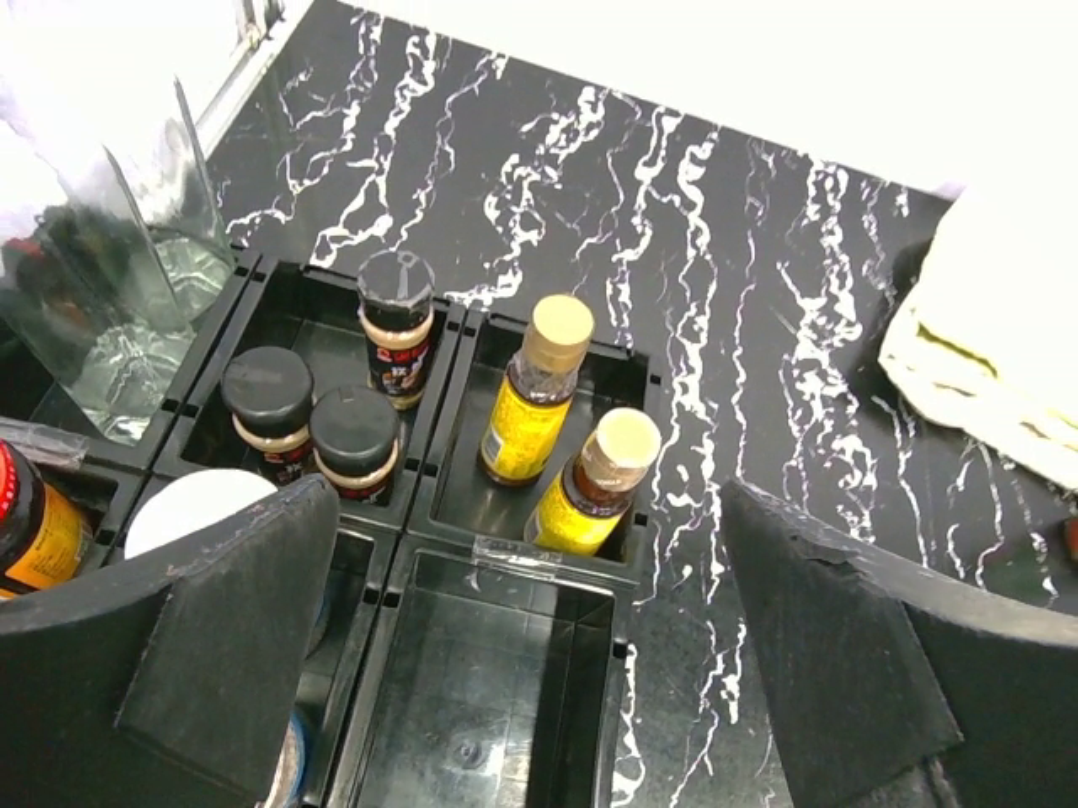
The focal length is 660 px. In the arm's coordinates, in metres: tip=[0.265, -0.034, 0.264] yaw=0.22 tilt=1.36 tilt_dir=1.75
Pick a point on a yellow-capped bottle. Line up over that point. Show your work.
Yellow-capped bottle: at (536, 391)
Going straight down, the gripper lands at: (449, 650)
Error right in the picture ≈ 0.026 m
Error up in the picture ≈ 0.108 m
Picture right, in the arm's axes = (cos(yaw), sin(yaw)) = (cos(0.22), sin(0.22)) = (0.976, 0.218)
Picture up, in the arm's axes = (-sin(yaw), cos(yaw)) = (-0.218, 0.976)
Move = error right × picture right + error up × picture up = 0.026 × (0.976, 0.218) + 0.108 × (-0.218, 0.976) = (0.002, 0.111) m
New position = tip + move = (0.265, -0.034) + (0.002, 0.111) = (0.267, 0.077) m
Distance to move = √(0.002² + 0.111²) = 0.111 m
Lined up before moving (within 0.02 m)? 0.111 ≥ 0.02, so no
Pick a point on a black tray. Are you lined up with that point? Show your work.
Black tray: at (293, 307)
Going straight down, the gripper lands at: (449, 650)
Error right in the picture ≈ -0.116 m
Error up in the picture ≈ 0.200 m
Picture right, in the arm's axes = (cos(yaw), sin(yaw)) = (cos(0.22), sin(0.22)) = (0.976, 0.218)
Picture up, in the arm's axes = (-sin(yaw), cos(yaw)) = (-0.218, 0.976)
Move = error right × picture right + error up × picture up = -0.116 × (0.976, 0.218) + 0.200 × (-0.218, 0.976) = (-0.157, 0.170) m
New position = tip + move = (0.265, -0.034) + (-0.157, 0.170) = (0.108, 0.136) m
Distance to move = √((-0.157)² + 0.170²) = 0.231 m
Lined up (within 0.02 m)? 0.231 ≥ 0.02, so no
